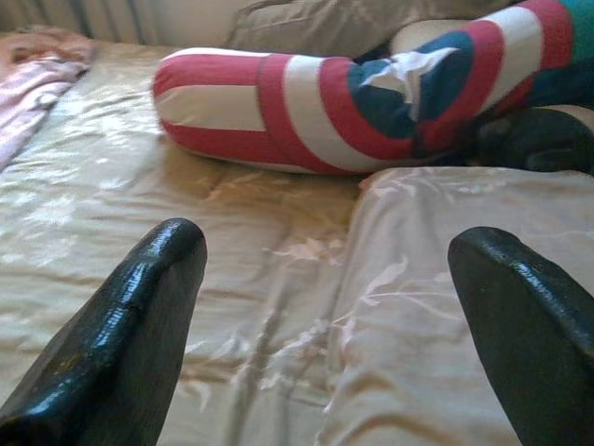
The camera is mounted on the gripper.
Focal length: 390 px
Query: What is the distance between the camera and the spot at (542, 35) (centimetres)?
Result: 58.8 cm
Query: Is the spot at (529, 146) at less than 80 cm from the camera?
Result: yes
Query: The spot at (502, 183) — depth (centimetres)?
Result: 53.4 cm
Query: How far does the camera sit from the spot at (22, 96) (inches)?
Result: 34.0 in
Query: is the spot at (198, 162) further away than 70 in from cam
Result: no
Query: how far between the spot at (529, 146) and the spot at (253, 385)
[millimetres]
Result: 511 mm
